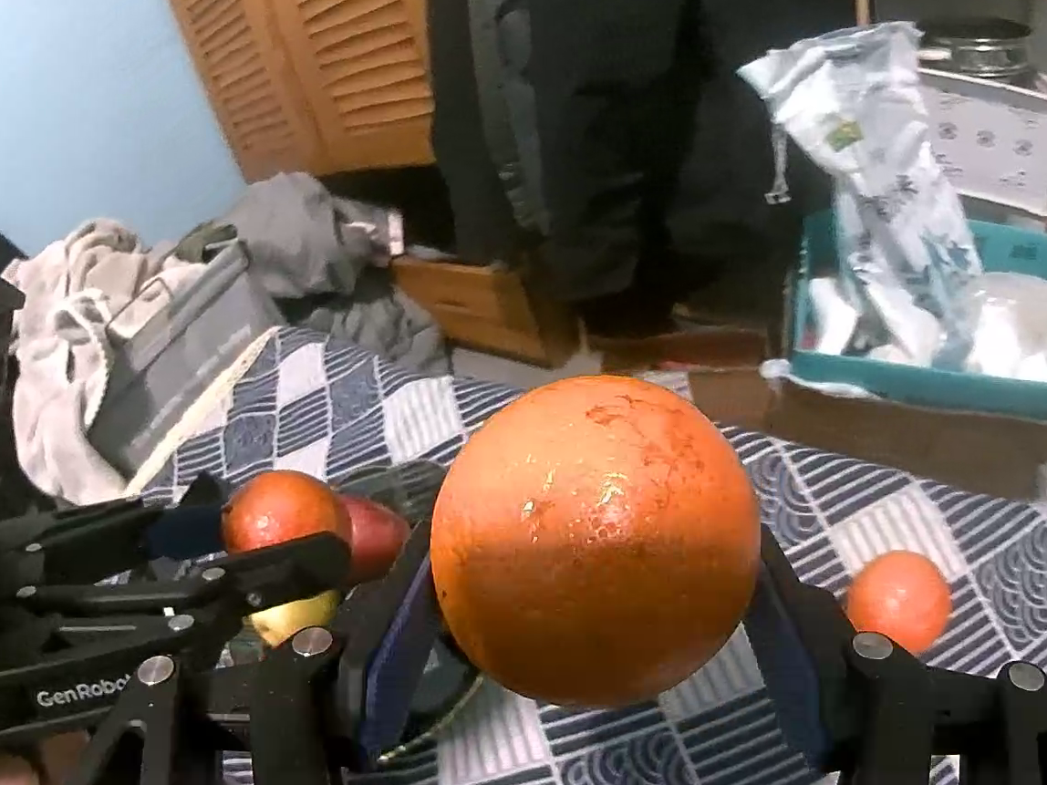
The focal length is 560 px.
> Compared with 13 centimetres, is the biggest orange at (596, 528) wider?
no
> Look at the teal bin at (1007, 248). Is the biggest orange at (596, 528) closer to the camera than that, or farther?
closer
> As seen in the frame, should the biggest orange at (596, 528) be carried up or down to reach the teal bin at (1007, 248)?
up
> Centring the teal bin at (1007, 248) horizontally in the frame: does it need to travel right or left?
left
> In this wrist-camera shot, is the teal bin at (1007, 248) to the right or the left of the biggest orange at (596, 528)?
right
